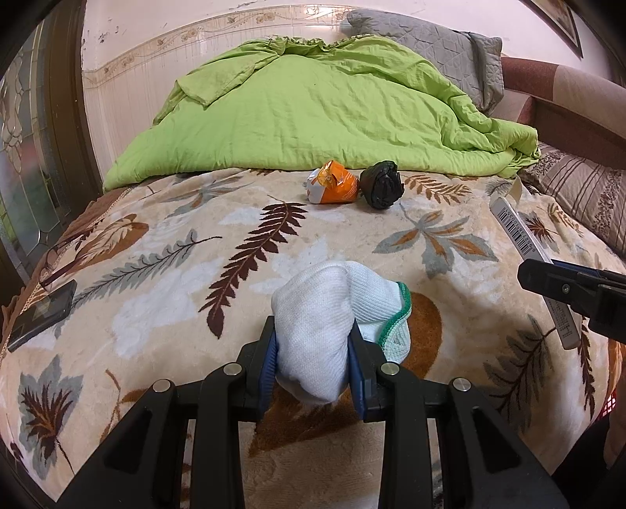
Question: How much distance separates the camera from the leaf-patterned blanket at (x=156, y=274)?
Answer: Around 225 mm.

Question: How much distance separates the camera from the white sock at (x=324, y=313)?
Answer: Around 96 mm.

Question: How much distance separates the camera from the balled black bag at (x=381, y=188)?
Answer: Around 292 mm.

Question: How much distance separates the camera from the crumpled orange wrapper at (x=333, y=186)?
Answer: Around 305 mm.

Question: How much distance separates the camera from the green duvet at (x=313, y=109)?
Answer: Around 497 mm.

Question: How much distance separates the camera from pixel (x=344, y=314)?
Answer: Around 101 mm.

